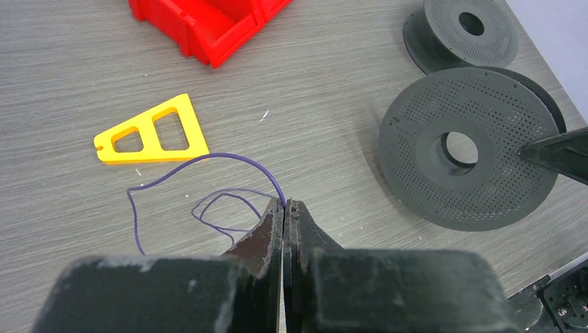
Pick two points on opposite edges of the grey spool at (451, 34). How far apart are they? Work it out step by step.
Real span ≈ 20.6 cm
Edges: (404, 39), (514, 29)
Span in the image = √((514 − 404)² + (39 − 29)²) = 110 px
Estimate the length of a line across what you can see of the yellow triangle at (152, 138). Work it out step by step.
Real span ≈ 12.2 cm
Edges: (100, 159), (197, 122)
Span in the image = √((197 − 100)² + (159 − 122)²) = 104 px
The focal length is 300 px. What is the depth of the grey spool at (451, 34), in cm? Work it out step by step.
Distance = focal length × real span / span in the image = 300 × 20.6 / 110 = 56.2 cm
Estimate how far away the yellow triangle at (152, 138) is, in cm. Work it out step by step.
Distance = focal length × real span / span in the image = 300 × 12.2 / 104 = 35.2 cm
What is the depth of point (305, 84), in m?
0.483
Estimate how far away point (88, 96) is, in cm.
39.1
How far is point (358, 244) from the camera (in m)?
0.415
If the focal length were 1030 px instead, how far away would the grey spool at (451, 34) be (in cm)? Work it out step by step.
Distance = focal length × real span / span in the image = 1030 × 20.6 / 110 = 192.9 cm
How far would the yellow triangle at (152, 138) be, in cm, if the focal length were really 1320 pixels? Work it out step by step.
Distance = focal length × real span / span in the image = 1320 × 12.2 / 104 = 154.8 cm
